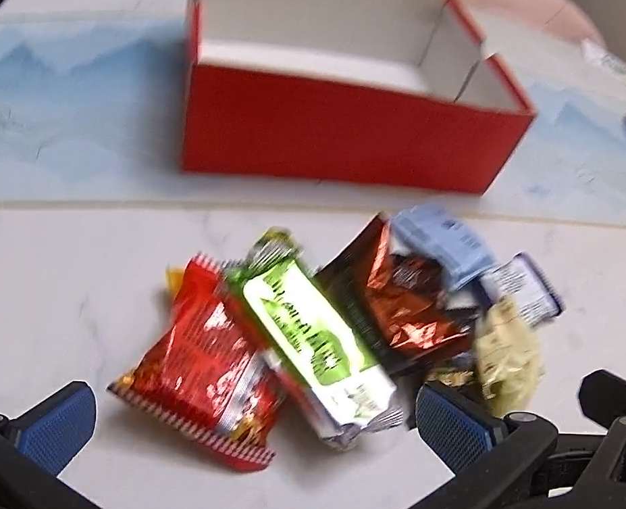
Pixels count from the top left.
The point at [333, 378] has a depth from the camera of 262 mm.
The point at [90, 182] sits 362 mm from the camera.
In the depth comparison of the point at [112, 334] and the point at [477, 166], the closer one is the point at [112, 334].
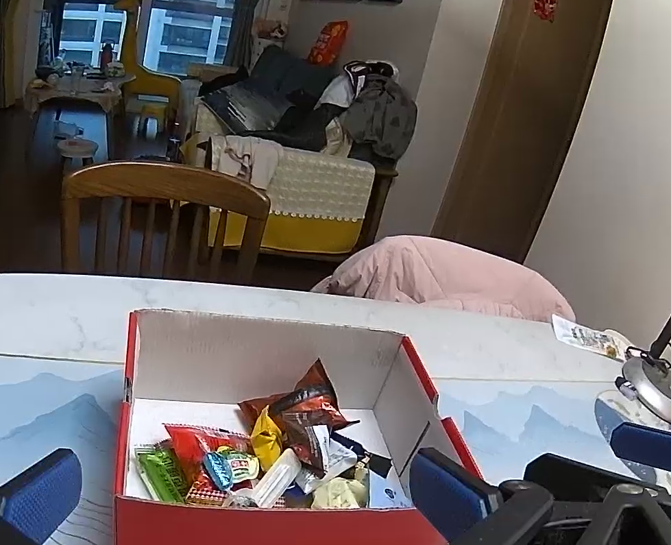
The point at [554, 380] has a depth from the camera of 775 mm.
The point at [19, 70] sits 3911 mm from the camera.
In the depth comparison of the point at [532, 197] and the point at [0, 101], the closer one is the point at [532, 197].
